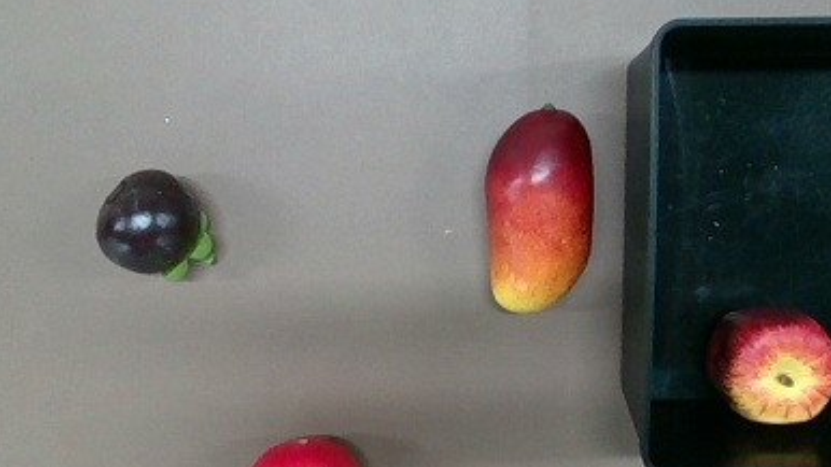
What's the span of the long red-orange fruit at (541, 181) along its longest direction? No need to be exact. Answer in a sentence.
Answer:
The actual length of the long red-orange fruit at (541, 181) is close to 5 inches.
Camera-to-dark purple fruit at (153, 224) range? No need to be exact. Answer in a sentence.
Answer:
The dark purple fruit at (153, 224) sits 19 inches from the camera.
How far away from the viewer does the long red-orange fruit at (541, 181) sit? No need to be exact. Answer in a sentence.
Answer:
Relative to the camera, the long red-orange fruit at (541, 181) sits at a depth of 18 inches.
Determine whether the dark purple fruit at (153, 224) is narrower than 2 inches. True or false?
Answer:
false
